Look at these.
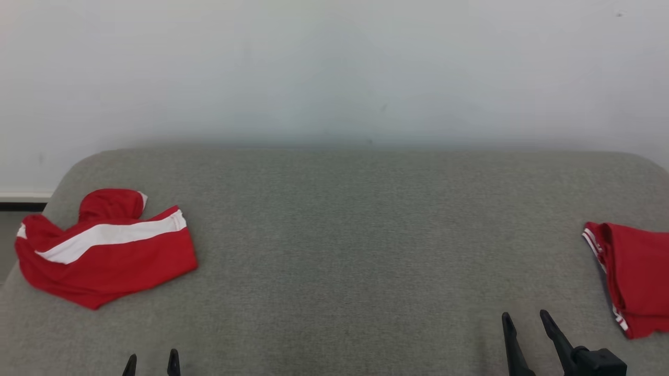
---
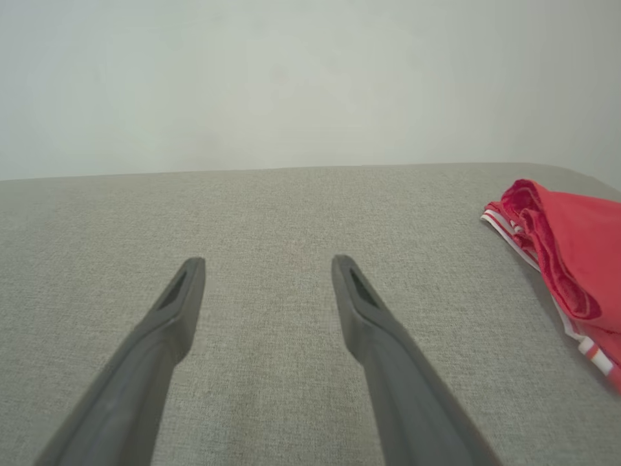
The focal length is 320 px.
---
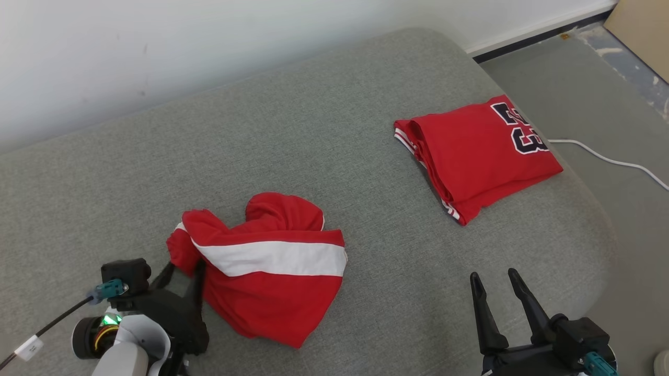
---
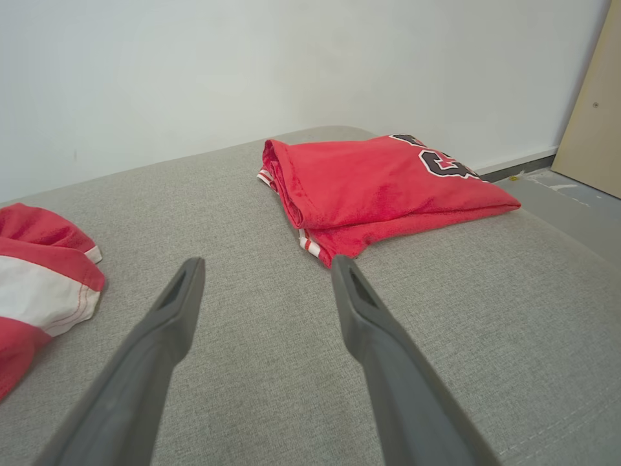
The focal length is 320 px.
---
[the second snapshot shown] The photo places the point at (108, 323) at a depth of 0.202 m.
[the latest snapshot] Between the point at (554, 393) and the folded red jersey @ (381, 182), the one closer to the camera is the point at (554, 393).
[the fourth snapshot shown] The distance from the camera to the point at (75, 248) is 0.232 m.
